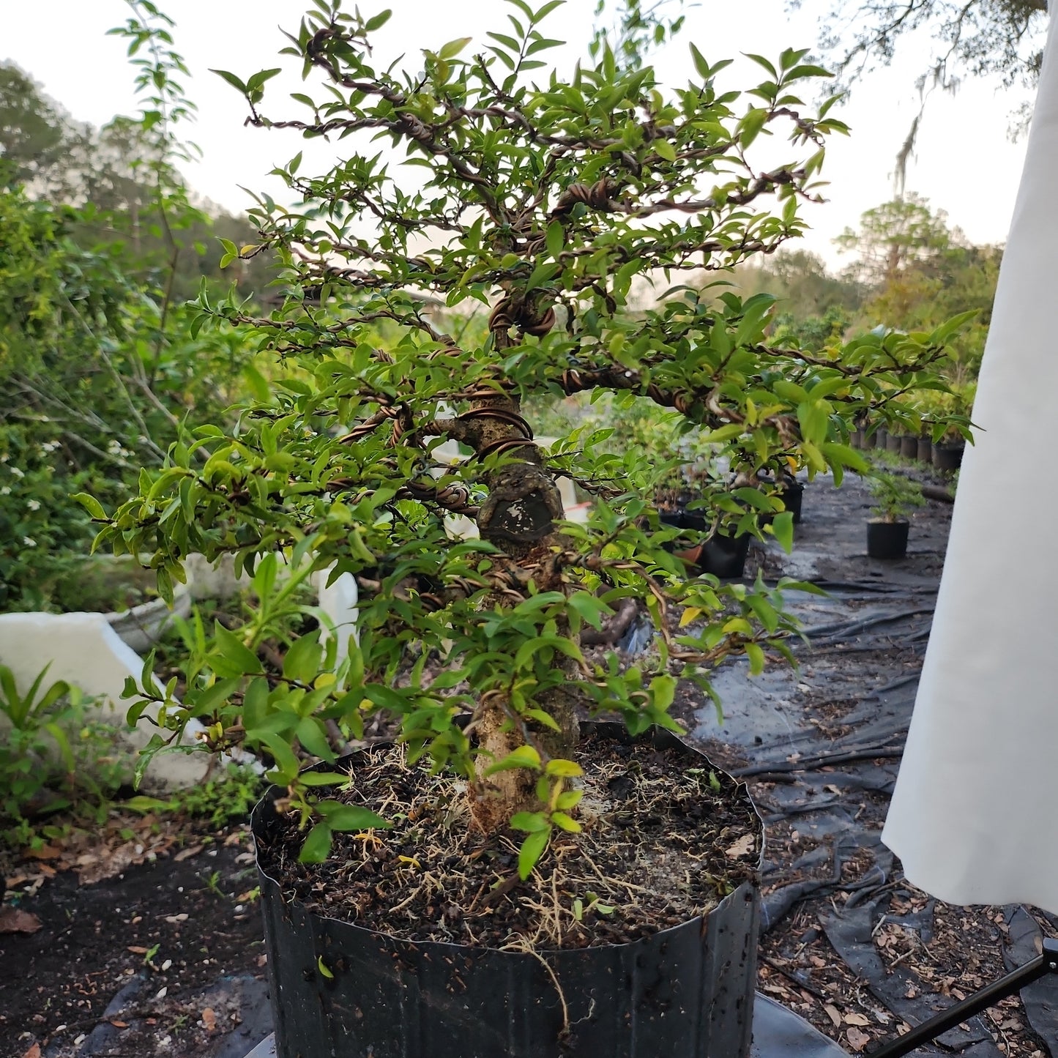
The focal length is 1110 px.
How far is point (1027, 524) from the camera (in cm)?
85.9
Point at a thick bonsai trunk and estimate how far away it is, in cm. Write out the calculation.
Location: (525, 546)
Opposite edges: (499, 313), (520, 808)
Size in the image = sqrt((520 - 499)^2 + (808 - 313)^2) = 495 px
Actual size: about 31.0 cm
Depth = focal length * actual size / size in the image = 1110 * 31.0 / 495 = 69.5 cm
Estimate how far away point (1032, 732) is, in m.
0.881
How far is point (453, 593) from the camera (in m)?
0.618
